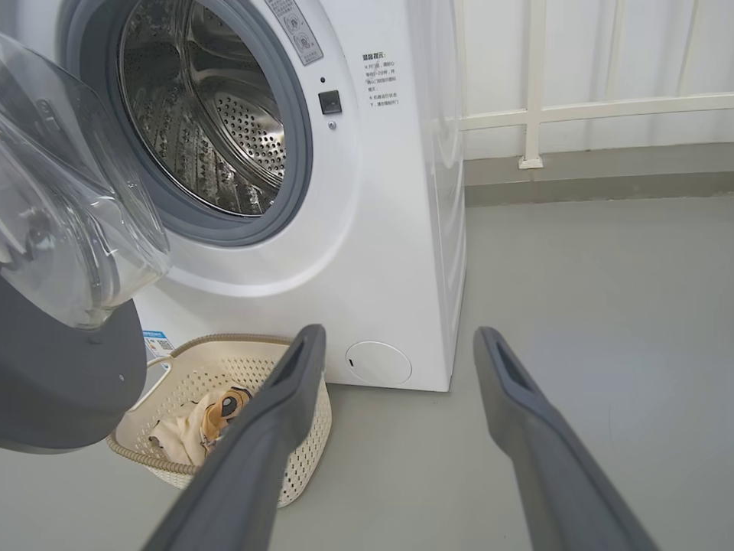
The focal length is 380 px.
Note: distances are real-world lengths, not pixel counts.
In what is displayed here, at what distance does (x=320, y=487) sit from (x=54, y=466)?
48.5 cm

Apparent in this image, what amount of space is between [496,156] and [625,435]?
0.950 m

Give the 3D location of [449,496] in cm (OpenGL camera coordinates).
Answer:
(10.8, -28.5, -48.2)

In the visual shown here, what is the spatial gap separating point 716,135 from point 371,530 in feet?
4.554

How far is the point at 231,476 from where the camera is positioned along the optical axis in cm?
6.3

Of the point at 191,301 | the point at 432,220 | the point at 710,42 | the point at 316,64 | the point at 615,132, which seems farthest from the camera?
the point at 615,132

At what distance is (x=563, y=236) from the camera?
0.940m

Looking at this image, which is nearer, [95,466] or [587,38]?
[95,466]

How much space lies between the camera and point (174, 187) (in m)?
0.568

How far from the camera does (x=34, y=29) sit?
42.6 cm

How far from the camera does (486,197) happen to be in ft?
3.733

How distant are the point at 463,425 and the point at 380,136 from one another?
428 mm

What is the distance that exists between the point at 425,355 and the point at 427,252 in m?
0.177

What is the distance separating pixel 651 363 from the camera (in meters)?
0.577

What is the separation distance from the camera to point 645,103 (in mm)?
993

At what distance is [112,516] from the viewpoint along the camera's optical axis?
556mm

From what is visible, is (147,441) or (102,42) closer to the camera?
(102,42)

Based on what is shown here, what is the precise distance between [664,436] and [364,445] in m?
0.415

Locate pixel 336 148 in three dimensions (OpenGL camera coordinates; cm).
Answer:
(-3.2, 14.0, -42.2)

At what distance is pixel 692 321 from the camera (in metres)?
0.628

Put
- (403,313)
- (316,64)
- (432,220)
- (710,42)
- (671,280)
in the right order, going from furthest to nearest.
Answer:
(710,42) > (671,280) > (403,313) > (432,220) > (316,64)

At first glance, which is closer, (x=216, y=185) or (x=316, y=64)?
(x=316, y=64)

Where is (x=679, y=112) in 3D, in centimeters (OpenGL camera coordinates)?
(86.3, 45.2, -97.3)
